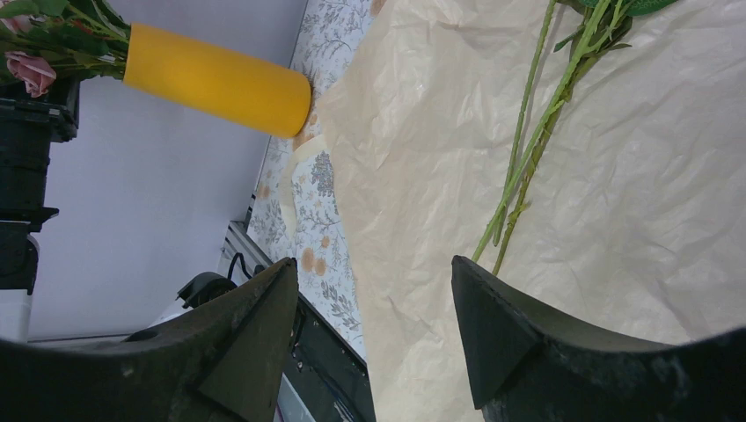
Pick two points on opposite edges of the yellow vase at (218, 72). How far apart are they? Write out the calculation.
True size ~ 10.2 cm
Endpoints: (205, 112), (226, 49)
Size in pixels = sqrt((226 - 205)**2 + (112 - 49)**2) = 66 px
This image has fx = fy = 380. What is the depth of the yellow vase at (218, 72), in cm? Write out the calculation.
Depth = focal length * true size / size in pixels = 380 * 10.2 / 66 = 58.7 cm
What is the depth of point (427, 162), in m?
0.438
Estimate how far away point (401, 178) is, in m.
0.468
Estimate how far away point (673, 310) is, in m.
0.253
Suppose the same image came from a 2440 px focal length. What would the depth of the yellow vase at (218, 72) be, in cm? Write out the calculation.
Depth = focal length * true size / size in pixels = 2440 * 10.2 / 66 = 377.1 cm
